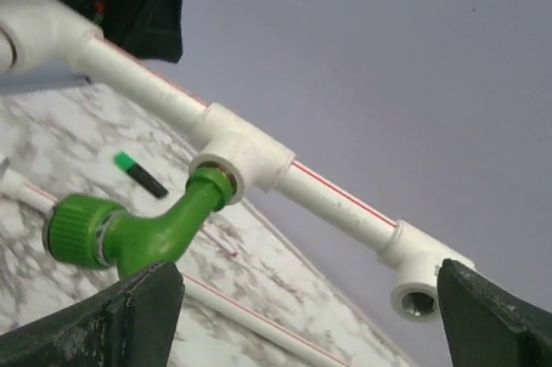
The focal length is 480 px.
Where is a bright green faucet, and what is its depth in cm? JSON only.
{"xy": [91, 232], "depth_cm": 23.0}
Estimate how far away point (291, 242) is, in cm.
88.3
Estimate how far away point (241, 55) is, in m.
0.815
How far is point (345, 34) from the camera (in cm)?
70.4
